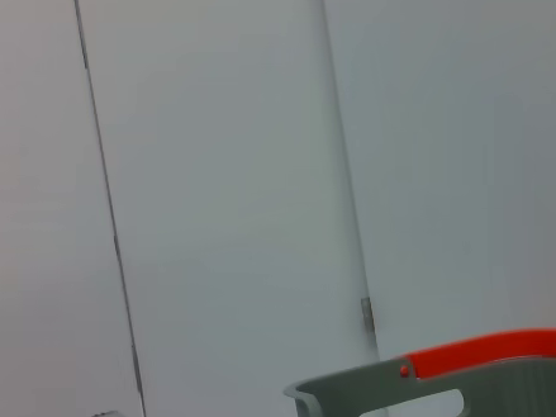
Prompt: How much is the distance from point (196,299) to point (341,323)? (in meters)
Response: 0.187

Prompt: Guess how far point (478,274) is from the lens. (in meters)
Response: 0.784

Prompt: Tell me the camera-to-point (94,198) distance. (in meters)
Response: 0.879

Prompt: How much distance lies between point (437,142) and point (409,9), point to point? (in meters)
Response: 0.147

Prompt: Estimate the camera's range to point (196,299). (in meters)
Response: 0.909

